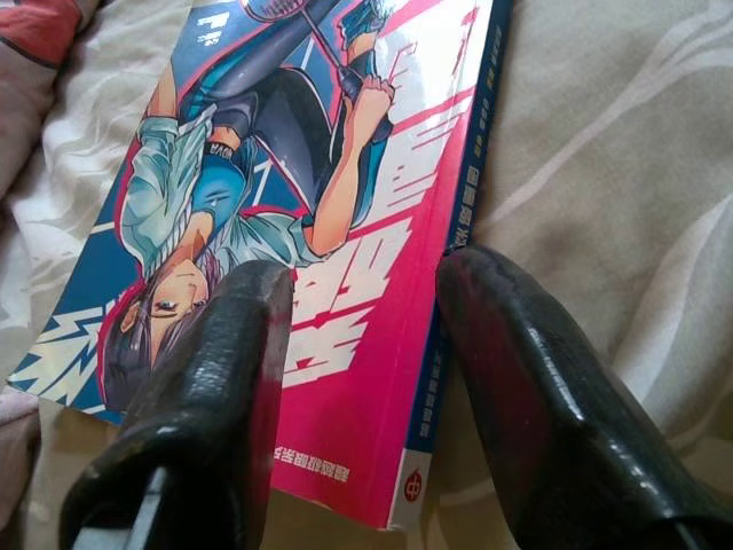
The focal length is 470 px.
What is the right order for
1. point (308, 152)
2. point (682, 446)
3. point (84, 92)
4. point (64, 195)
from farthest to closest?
1. point (84, 92)
2. point (64, 195)
3. point (308, 152)
4. point (682, 446)

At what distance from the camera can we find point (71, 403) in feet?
0.498

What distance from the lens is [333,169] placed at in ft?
0.458

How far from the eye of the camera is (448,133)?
0.122 m

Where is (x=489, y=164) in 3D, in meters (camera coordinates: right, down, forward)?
(0.034, -0.028, 0.121)

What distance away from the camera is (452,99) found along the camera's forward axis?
125 millimetres

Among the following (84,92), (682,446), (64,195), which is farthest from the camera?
(84,92)

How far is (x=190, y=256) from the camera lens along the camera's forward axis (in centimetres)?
15.6

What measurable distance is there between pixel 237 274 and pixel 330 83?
8.6cm

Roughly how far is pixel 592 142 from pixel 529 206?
21mm

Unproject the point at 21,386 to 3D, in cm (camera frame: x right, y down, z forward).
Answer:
(-11.7, 4.0, 15.8)

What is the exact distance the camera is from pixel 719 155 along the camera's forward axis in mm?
96

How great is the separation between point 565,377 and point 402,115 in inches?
3.74

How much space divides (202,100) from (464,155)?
123mm

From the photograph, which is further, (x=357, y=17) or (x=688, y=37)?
(x=357, y=17)

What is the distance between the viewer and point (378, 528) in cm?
9.3

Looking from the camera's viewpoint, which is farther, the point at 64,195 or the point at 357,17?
the point at 64,195

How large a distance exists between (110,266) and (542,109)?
0.509 feet

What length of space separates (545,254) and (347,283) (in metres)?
0.049

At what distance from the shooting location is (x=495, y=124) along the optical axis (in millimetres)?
125

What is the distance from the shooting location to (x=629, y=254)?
0.321ft

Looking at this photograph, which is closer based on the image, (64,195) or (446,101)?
(446,101)

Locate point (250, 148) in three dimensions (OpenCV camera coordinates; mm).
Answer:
(-40, -44, 164)
